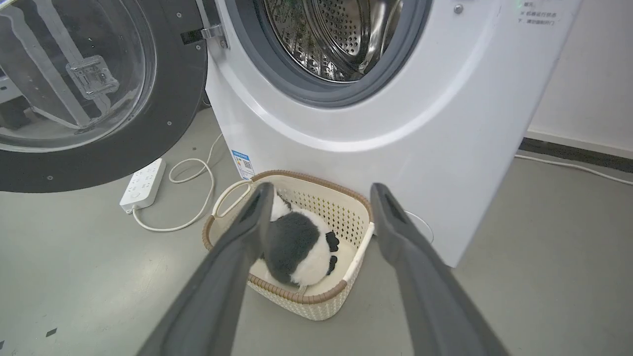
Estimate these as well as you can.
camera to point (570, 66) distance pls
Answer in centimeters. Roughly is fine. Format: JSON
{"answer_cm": 58}
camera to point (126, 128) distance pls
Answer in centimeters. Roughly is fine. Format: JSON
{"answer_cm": 43}
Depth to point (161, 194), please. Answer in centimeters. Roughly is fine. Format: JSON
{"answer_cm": 79}
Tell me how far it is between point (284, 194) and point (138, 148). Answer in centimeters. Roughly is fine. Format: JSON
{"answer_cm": 31}
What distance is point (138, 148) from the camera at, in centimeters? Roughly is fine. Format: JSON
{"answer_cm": 46}
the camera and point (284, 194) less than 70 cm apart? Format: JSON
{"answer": true}
